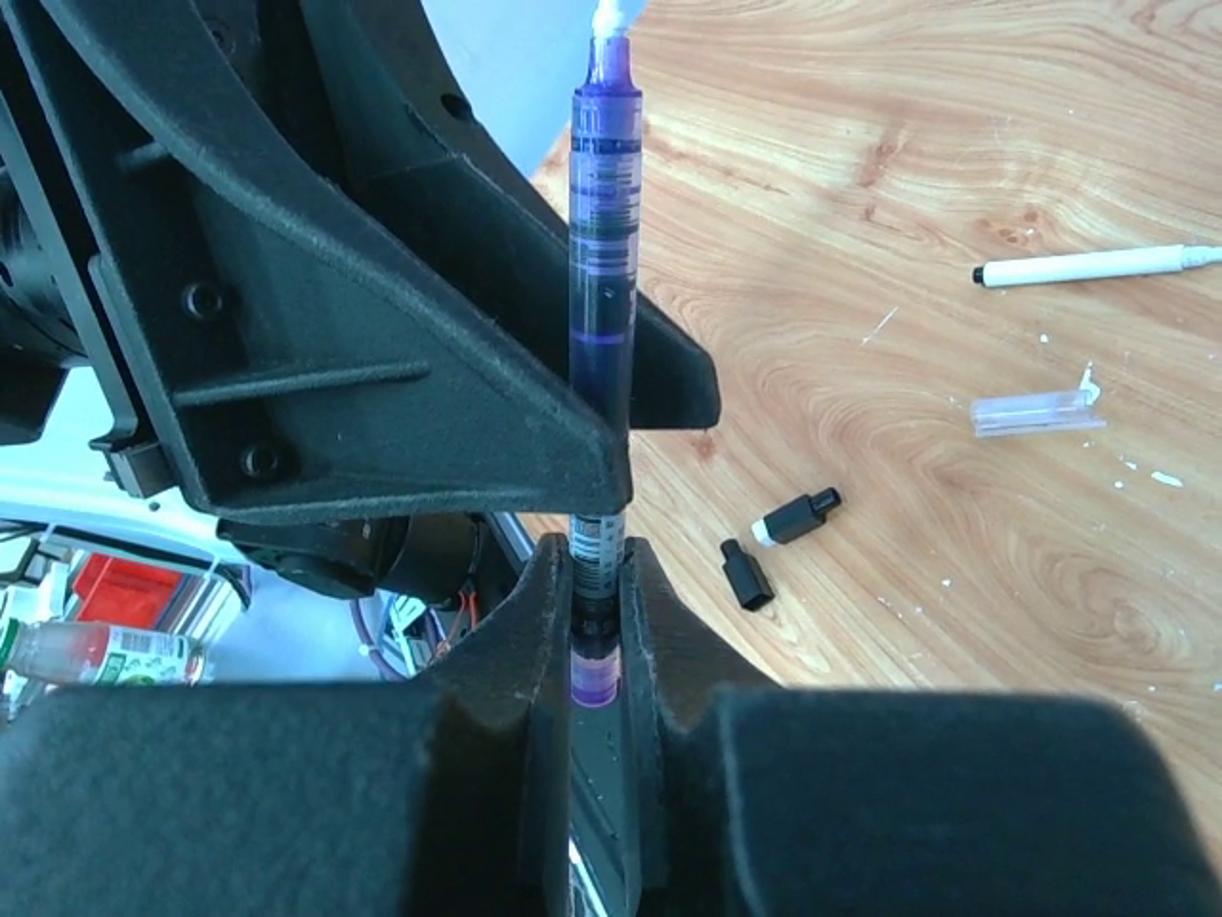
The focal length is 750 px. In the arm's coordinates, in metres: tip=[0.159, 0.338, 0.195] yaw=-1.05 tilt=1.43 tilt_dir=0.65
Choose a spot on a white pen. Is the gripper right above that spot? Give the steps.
White pen: pixel (1165, 258)
Going straight down, the gripper lands at: (573, 551)
Gap right in the image ≈ 0.118 m
Gap up in the image ≈ 0.133 m
Image right, in the arm's axes = (cos(yaw), sin(yaw)) = (cos(-1.05), sin(-1.05)) = (0.498, -0.867)
Image up, in the arm's axes = (-sin(yaw), cos(yaw)) = (0.867, 0.498)
Move = gap right × image right + gap up × image up = 0.118 × (0.498, -0.867) + 0.133 × (0.867, 0.498) = (0.174, -0.036) m
New position = tip + move = (0.159, 0.338) + (0.174, -0.036) = (0.333, 0.302) m
Length of the move = √(0.174² + (-0.036)²) = 0.178 m
Lined up (within 0.02 m)? 0.178 ≥ 0.02, so no
